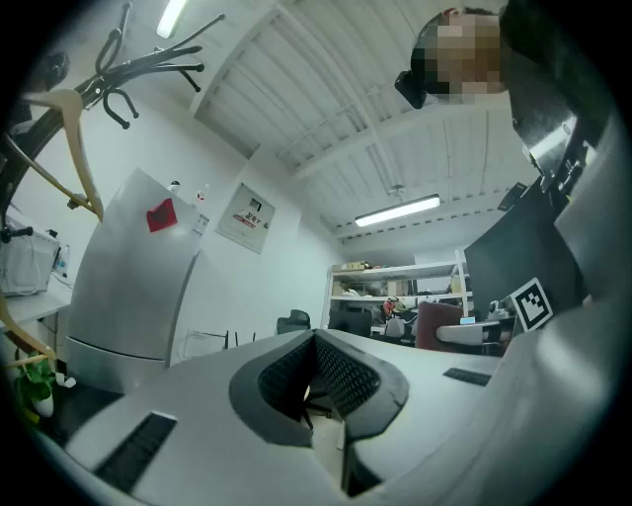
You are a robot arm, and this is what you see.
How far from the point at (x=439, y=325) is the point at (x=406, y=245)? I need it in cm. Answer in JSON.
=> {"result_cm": 287.2}
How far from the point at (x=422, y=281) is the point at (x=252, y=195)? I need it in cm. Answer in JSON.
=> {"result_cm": 287.8}
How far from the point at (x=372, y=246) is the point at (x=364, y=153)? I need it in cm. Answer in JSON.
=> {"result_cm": 188.4}
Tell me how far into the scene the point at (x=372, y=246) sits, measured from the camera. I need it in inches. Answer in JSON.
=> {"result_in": 118.0}
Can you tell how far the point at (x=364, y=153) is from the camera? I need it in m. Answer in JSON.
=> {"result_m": 1.581}
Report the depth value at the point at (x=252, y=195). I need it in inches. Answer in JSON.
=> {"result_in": 55.2}
